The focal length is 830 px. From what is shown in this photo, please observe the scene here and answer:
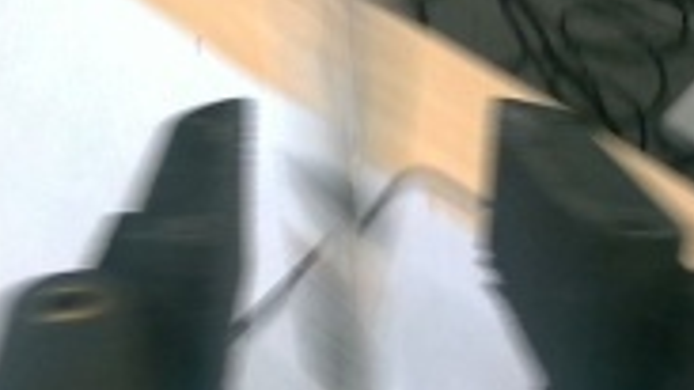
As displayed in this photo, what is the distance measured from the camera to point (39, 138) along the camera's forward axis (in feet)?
0.909

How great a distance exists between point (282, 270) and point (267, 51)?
0.128 m

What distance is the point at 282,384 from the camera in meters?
0.234

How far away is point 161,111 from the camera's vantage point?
29.4cm

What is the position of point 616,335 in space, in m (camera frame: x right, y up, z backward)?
(0.024, -0.012, -0.077)

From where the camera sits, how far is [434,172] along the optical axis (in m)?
0.324

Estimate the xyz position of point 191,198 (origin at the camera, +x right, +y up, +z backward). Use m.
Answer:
(-0.015, 0.000, -0.081)

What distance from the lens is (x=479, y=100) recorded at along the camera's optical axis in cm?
35.3

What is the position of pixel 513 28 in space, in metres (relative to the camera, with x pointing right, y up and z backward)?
(0.277, 0.281, -1.379)

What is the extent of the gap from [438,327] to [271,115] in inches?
3.91

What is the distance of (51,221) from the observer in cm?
25.7

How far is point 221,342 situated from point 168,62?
248 mm

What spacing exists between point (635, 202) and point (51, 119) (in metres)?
0.244

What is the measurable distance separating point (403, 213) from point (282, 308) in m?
0.059

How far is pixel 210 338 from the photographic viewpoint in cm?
7.7

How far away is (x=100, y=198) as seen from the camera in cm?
26.6

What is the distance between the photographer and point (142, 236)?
2.96 inches
